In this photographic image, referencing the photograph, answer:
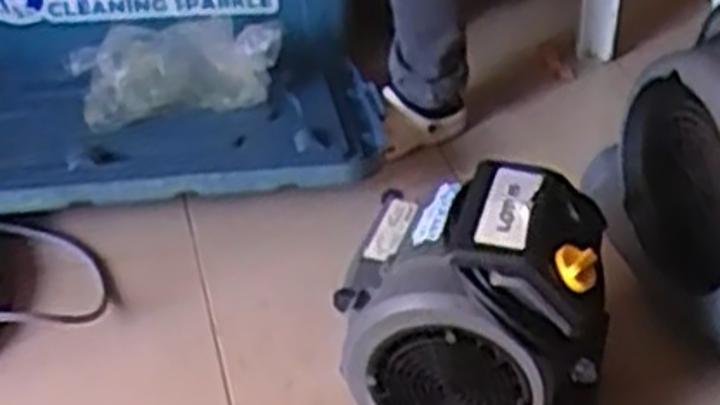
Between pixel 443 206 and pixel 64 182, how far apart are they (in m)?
0.58

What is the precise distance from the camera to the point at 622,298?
55.78 inches

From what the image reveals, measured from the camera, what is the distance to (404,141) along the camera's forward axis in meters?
1.73

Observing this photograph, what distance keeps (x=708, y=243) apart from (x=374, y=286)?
0.42 meters

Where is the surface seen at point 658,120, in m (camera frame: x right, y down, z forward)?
(0.359, -0.098, 1.329)

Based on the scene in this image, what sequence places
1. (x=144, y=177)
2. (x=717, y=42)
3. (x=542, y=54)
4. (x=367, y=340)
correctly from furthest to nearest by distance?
(x=542, y=54) > (x=144, y=177) > (x=717, y=42) > (x=367, y=340)

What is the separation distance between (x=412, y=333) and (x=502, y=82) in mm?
906

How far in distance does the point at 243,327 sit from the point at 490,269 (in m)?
0.41

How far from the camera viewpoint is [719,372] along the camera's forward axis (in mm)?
1339

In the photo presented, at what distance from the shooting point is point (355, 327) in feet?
3.75

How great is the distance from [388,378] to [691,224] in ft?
1.44

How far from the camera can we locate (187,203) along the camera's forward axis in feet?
5.19

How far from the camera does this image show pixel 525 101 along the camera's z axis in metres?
1.93

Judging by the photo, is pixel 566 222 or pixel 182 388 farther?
pixel 182 388

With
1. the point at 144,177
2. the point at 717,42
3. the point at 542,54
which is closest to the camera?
the point at 717,42

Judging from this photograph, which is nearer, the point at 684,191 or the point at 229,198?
the point at 684,191

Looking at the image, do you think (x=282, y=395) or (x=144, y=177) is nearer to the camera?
(x=282, y=395)

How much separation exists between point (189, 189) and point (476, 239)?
1.971ft

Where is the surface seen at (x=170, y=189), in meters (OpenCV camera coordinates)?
(-0.256, -0.018, 1.563)

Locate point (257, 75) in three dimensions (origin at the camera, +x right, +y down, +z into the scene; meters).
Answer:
(-0.155, -0.193, 1.724)

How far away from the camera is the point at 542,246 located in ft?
3.61

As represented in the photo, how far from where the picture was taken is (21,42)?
6.403ft

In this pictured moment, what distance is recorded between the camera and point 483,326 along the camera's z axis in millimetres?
1092
